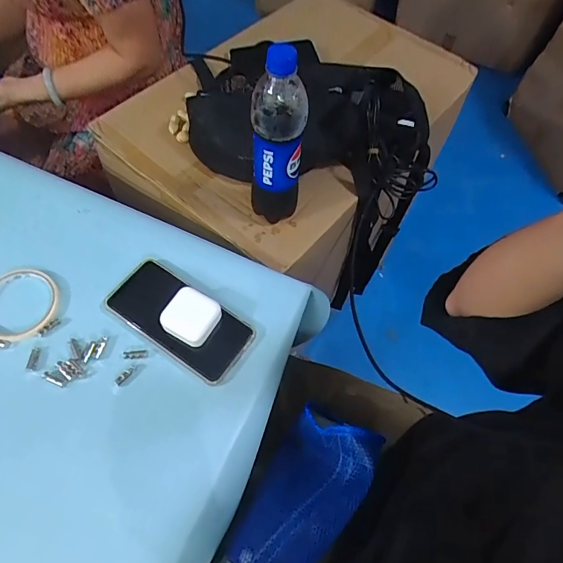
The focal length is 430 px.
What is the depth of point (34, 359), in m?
0.452
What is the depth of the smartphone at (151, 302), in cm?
48.0
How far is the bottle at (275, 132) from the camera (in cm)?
50.7
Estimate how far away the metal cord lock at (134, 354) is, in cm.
46.3
